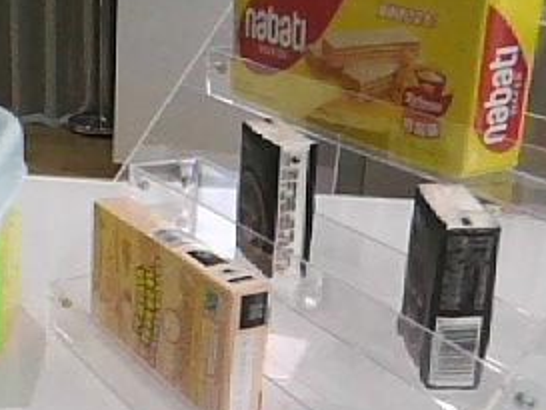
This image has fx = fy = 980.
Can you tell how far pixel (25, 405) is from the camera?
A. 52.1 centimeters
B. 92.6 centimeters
A.
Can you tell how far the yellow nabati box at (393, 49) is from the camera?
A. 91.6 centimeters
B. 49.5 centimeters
B.
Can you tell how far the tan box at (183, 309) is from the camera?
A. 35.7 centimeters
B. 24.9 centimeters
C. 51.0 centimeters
C.
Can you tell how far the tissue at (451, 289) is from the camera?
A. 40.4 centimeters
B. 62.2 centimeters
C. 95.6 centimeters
A.
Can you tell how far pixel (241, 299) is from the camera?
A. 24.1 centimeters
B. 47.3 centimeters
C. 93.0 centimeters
B.
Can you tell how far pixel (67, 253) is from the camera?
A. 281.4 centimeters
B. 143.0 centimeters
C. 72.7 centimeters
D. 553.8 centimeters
C.
